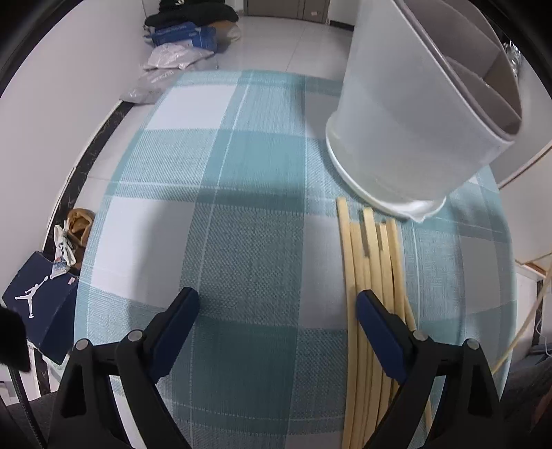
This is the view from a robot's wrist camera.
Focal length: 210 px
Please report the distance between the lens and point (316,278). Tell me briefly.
122 millimetres from the camera.
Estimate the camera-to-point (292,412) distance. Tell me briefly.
It's about 93 millimetres away.
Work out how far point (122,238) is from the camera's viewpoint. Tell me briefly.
Somewhere near 120 millimetres.
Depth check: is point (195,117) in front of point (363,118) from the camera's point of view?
Nope
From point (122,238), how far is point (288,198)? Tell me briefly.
Around 119 millimetres, point to point.
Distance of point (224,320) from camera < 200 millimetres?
Yep
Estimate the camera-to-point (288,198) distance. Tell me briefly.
Point (288,198) sits about 139 millimetres away.
